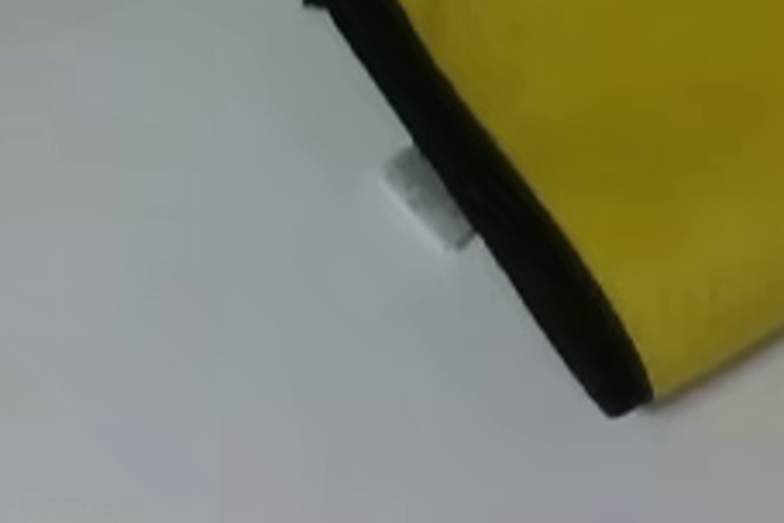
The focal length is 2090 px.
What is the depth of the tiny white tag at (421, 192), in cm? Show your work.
Real size ≈ 2.6 cm
Opposite edges: (392, 155), (465, 247)
Size in pixels = √((465 - 392)² + (247 - 155)²) = 117 px
Depth = focal length · real size / size in pixels = 2090 · 2.6 / 117 = 46.4 cm
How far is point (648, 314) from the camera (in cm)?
40.5
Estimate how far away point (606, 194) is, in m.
0.417
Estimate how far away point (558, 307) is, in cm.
41.6
